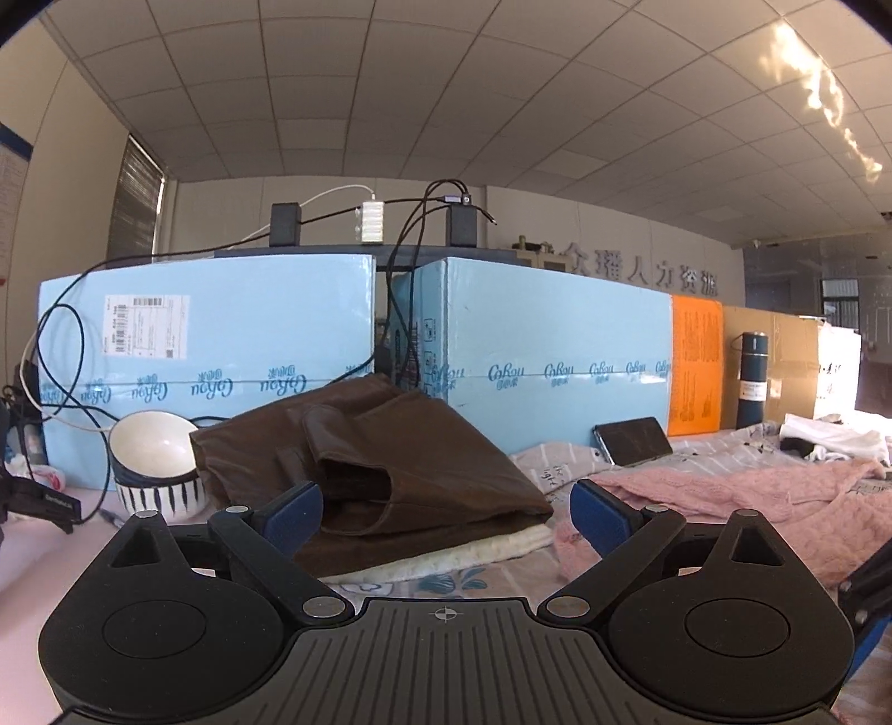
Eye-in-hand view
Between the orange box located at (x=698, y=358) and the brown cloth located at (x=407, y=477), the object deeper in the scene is the orange box.
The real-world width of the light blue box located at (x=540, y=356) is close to 8.9 inches.
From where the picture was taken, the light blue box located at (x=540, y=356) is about 20.5 inches away.
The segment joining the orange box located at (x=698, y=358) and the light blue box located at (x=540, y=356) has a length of 17.6 inches.
